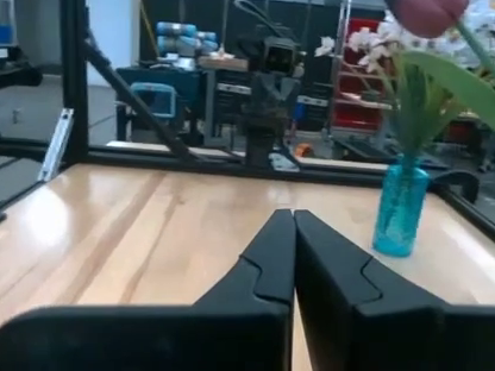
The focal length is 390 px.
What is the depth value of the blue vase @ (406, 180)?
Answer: 49 centimetres
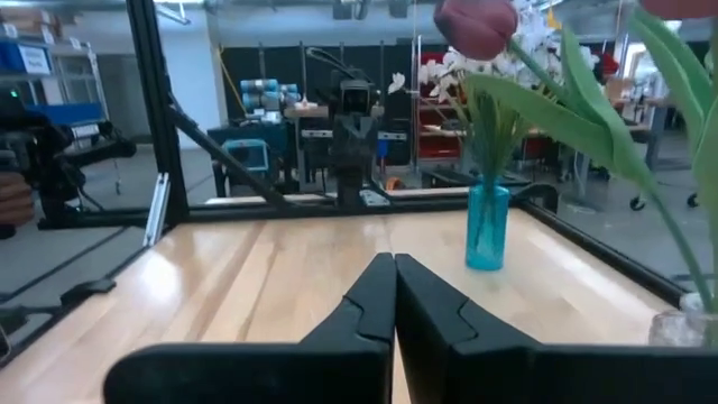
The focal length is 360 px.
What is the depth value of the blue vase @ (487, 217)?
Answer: 50 centimetres
